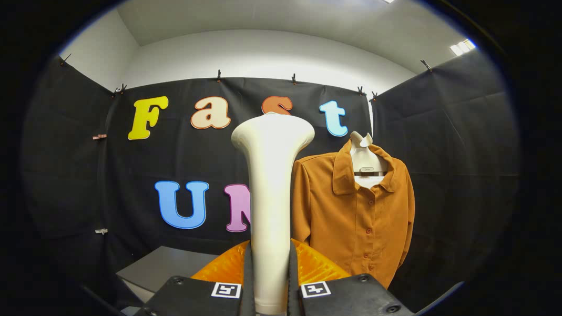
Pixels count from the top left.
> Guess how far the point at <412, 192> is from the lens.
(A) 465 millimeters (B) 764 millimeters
A
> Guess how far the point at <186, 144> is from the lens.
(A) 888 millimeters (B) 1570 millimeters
A
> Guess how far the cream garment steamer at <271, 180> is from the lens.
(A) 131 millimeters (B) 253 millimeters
A
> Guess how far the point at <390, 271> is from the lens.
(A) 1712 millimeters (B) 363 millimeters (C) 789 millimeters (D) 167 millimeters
B
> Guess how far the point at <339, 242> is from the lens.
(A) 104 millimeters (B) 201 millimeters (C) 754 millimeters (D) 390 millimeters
D
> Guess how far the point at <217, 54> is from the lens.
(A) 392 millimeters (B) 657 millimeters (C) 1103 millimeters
C
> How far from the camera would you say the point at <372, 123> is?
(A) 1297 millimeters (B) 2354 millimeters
A
